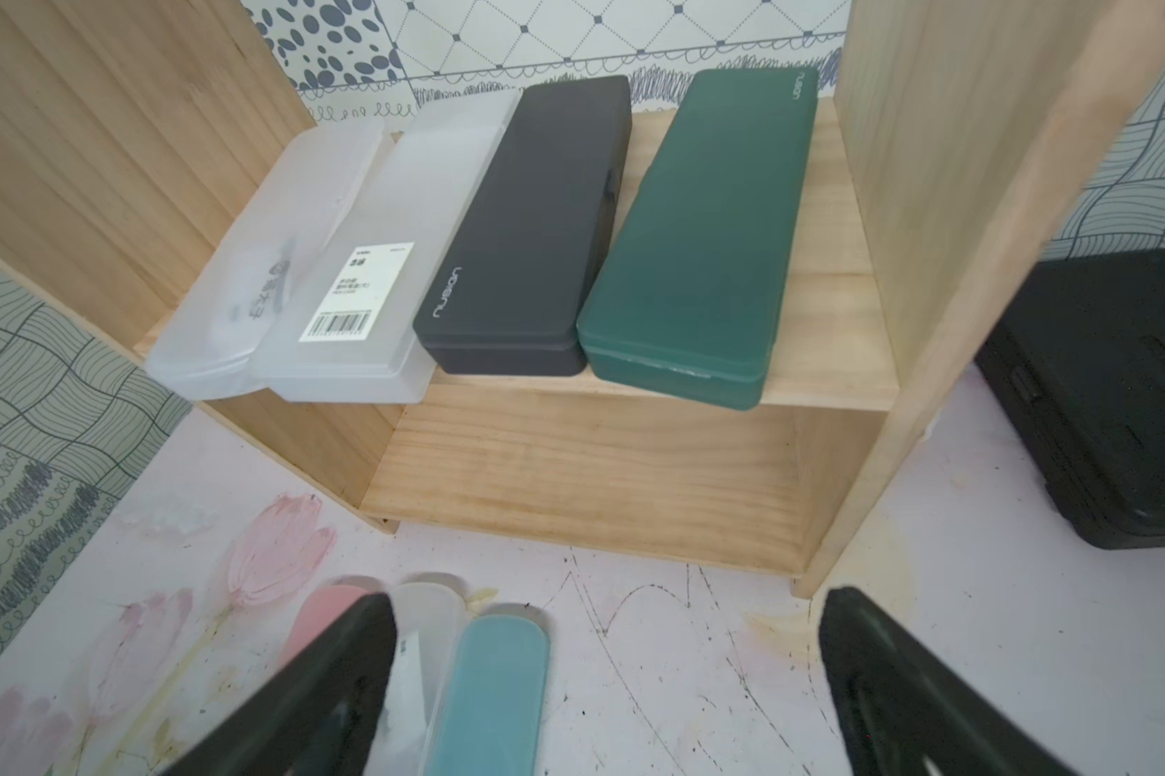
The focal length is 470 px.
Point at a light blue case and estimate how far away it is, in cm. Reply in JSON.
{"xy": [485, 739], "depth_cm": 34.3}
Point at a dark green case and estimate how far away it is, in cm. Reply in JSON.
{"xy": [676, 326], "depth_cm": 16.8}
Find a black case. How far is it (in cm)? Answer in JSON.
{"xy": [494, 324], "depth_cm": 18.1}
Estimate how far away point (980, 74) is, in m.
0.119
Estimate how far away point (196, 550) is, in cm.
49.7
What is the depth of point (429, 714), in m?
0.360
